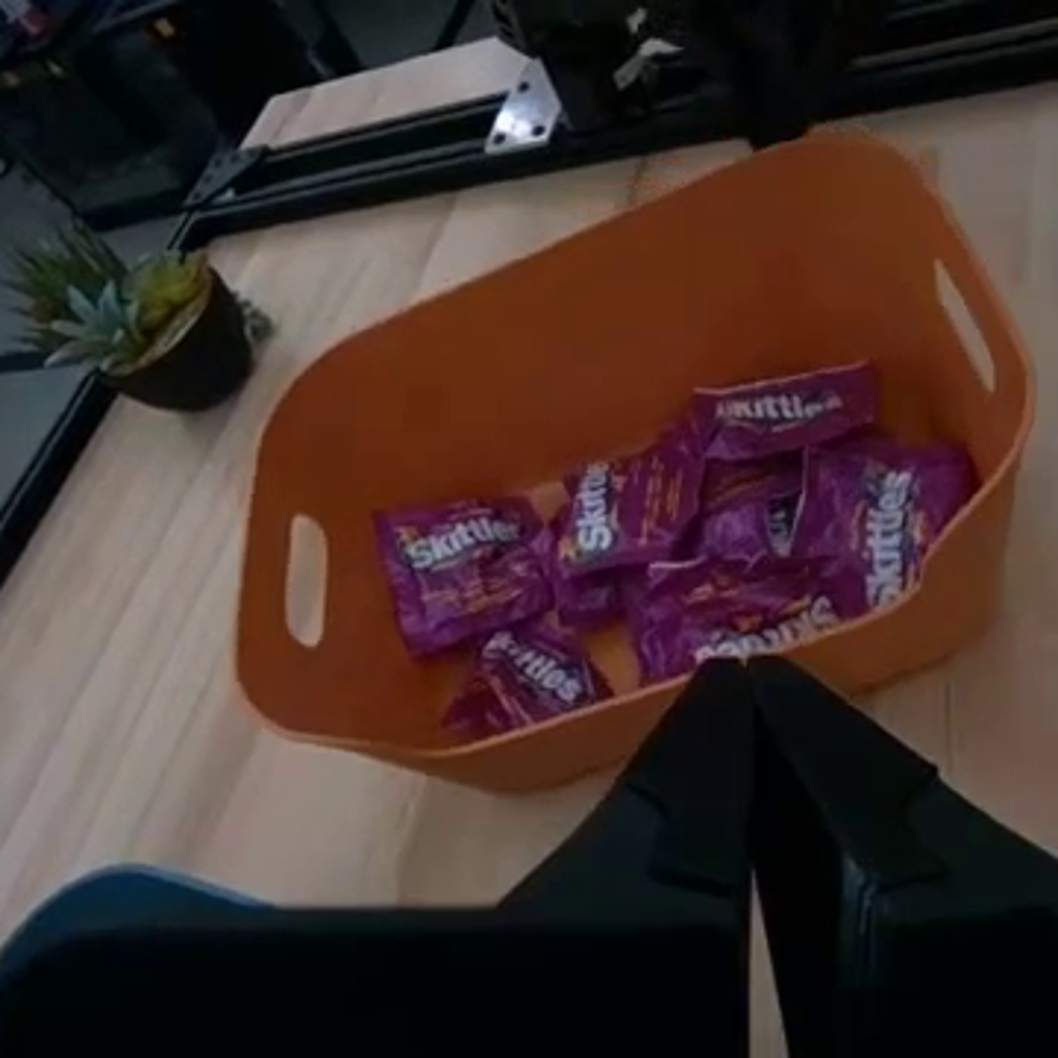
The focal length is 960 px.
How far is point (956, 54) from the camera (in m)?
0.513
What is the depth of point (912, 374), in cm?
39.4
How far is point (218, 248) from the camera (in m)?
0.747
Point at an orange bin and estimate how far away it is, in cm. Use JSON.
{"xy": [797, 265], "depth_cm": 39.2}
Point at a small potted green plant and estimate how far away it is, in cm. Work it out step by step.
Location: (145, 321)
Edge pixels: (118, 388), (147, 256)
Span in the image = √((147 − 118)² + (388 − 256)²) = 135 px
Physical span ≈ 8.6 cm
Distance = focal length × physical span ÷ span in the image = 960 × 8.6 ÷ 135 = 61.2 cm
